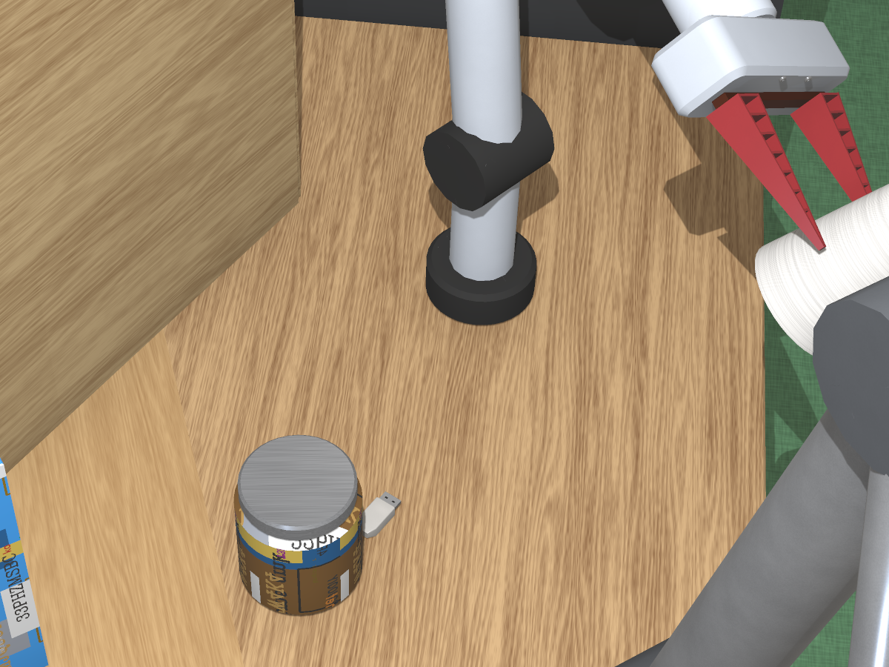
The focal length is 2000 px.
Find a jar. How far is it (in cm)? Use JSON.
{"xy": [298, 525], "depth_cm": 130.5}
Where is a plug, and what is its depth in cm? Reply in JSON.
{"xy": [378, 514], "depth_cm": 142.5}
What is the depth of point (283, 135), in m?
1.57
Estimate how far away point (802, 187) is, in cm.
273.9
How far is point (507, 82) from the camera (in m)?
1.41
